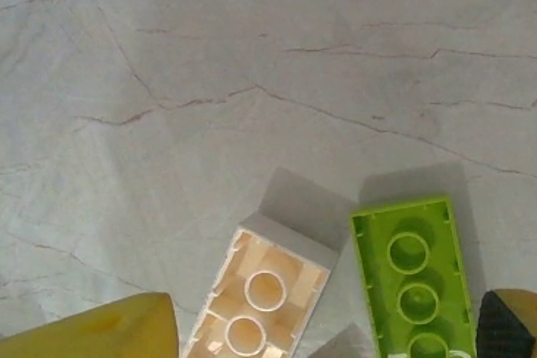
Which side of the upside-down beige lego at (250, 327) would I tap, right or left as seen in the image, to move it farther from the green lego at (417, 298)?

right

If a scanner swept across the photo starting from its left edge, which would it reach first, the upside-down beige lego at (250, 327) or the green lego at (417, 298)?

the upside-down beige lego

